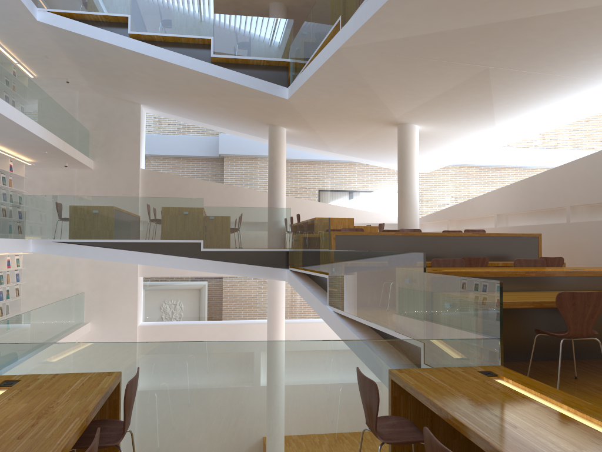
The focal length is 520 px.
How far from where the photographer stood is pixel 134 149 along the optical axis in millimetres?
13559

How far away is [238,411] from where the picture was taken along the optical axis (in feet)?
10.6

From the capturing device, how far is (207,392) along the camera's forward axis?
323cm

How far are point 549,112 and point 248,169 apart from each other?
314 inches

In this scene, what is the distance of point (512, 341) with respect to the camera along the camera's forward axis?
453 cm

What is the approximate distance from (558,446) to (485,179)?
384 inches

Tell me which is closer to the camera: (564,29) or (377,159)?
(564,29)

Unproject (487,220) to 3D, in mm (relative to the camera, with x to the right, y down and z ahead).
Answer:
(4007, -120, 11228)

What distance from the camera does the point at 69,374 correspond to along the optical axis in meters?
3.08

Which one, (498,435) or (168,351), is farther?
(168,351)

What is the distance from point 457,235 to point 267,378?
5.00 meters

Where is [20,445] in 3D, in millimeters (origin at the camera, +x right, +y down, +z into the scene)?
(-1070, 836, 1991)

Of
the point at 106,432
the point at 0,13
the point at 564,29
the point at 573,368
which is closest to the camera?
the point at 106,432

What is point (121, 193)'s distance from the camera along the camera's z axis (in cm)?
1347

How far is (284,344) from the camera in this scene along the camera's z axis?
328cm

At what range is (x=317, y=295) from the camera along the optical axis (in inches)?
309

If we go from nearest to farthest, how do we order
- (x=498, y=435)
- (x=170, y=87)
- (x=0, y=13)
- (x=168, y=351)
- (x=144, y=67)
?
(x=498, y=435)
(x=168, y=351)
(x=0, y=13)
(x=144, y=67)
(x=170, y=87)

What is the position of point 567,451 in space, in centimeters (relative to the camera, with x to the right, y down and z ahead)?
(100, 84, 196)

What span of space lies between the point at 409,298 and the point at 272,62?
6.60 m

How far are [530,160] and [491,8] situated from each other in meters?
4.90

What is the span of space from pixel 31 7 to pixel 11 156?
3.45 metres

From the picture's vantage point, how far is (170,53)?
375 inches

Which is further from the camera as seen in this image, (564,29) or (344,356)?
(564,29)
